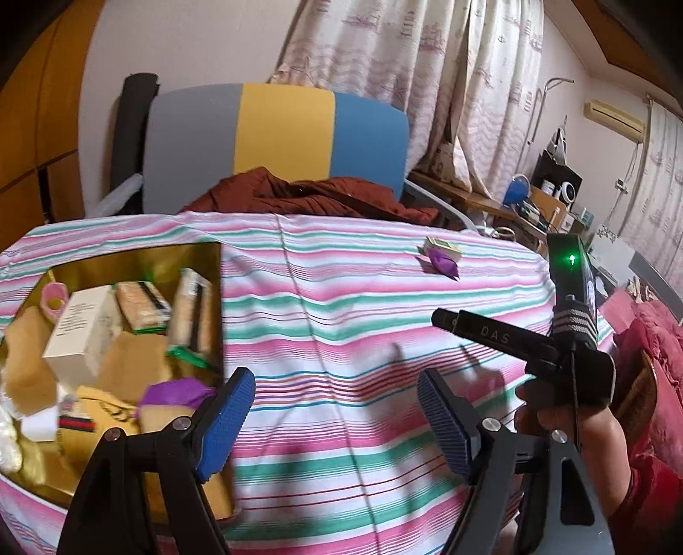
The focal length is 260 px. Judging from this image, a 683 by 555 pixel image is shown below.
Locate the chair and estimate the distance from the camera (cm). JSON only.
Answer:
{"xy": [282, 132], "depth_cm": 84.7}

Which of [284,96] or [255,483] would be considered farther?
[284,96]

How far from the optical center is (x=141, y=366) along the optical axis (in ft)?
0.521

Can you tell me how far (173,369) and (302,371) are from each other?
11.0 centimetres

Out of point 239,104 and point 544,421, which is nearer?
point 544,421

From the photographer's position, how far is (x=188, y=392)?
13.5cm

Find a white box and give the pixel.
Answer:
(81, 325)

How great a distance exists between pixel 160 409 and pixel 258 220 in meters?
0.403

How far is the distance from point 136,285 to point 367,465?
0.290m

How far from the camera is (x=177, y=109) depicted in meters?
0.668

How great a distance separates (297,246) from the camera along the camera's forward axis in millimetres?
409

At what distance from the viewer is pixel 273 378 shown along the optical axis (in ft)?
0.703

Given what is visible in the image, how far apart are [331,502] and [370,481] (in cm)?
3.3

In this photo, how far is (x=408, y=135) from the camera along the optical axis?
3.385 ft

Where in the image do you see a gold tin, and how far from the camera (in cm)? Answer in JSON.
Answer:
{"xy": [128, 261], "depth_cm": 24.6}

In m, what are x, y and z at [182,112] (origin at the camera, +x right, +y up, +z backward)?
(-0.579, 0.707, -0.681)

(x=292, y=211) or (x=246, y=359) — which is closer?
(x=246, y=359)

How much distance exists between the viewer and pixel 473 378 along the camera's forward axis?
0.815 feet

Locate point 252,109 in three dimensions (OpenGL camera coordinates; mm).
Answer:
(-312, 714, -772)

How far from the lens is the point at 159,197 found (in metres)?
0.793
